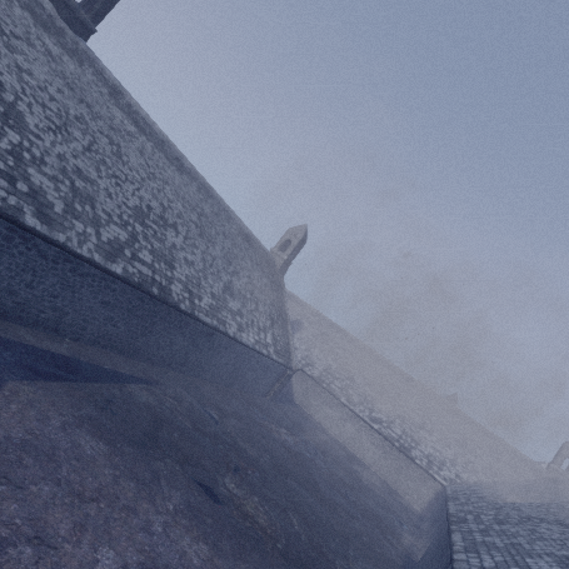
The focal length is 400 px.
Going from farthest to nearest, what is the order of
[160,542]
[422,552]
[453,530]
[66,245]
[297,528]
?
1. [422,552]
2. [453,530]
3. [297,528]
4. [66,245]
5. [160,542]

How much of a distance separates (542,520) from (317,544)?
31.0ft

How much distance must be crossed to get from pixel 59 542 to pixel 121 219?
1104cm

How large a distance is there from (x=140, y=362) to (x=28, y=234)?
26.3 feet

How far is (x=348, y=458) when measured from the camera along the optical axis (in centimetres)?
3217

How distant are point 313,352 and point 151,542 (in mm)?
34939

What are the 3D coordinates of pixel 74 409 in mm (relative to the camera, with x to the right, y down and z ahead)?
(-5485, 3231, 10331)

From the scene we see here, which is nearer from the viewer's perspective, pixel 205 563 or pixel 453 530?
pixel 205 563

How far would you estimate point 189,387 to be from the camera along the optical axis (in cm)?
1923

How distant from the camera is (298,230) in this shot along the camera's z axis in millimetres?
34277

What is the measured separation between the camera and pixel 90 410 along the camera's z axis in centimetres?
1086

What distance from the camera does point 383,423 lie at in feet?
121

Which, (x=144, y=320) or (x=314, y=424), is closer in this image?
(x=144, y=320)

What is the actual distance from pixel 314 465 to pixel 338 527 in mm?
6076

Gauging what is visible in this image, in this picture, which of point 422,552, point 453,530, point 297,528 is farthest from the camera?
point 422,552

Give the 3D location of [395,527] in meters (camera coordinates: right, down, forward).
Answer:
(6.15, 13.50, 23.27)

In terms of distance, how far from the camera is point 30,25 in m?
12.8

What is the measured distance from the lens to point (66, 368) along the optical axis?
1204 centimetres

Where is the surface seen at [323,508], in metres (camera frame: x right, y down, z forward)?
(1.58, 9.38, 17.35)

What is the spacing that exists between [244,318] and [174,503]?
14826mm

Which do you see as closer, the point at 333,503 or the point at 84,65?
the point at 84,65

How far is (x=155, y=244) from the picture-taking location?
55.0ft

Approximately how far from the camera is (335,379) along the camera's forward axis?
4000cm
